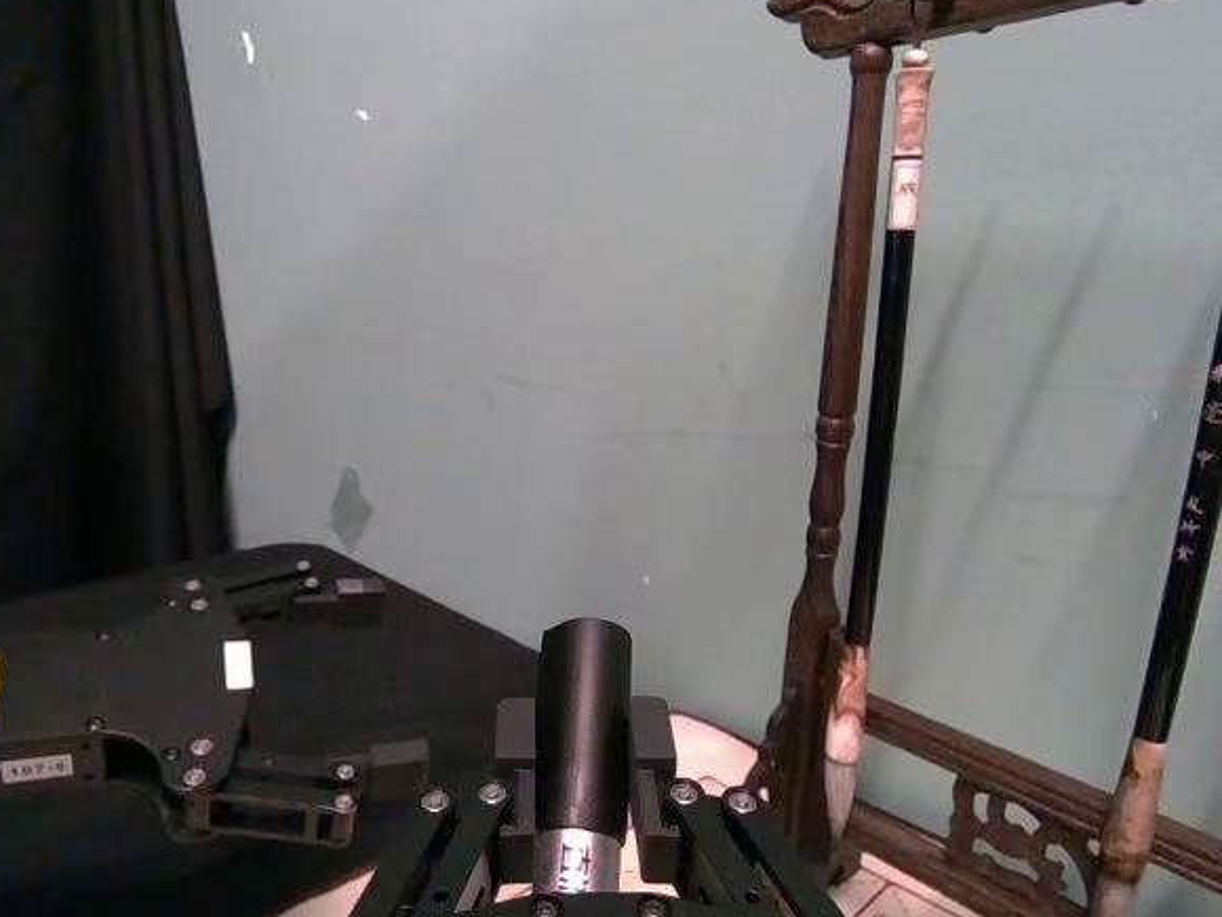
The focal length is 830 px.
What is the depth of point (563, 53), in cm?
47.4
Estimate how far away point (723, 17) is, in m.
0.402
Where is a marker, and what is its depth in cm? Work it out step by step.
Pixel: (584, 753)
Edges: (536, 761), (631, 763)
Size in the image = √((631 - 536)² + (763 - 761)²) = 95 px
Actual size ≈ 1.8 cm
Depth = focal length × actual size / size in the image = 830 × 1.8 / 95 = 15.7 cm
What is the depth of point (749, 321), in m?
0.419
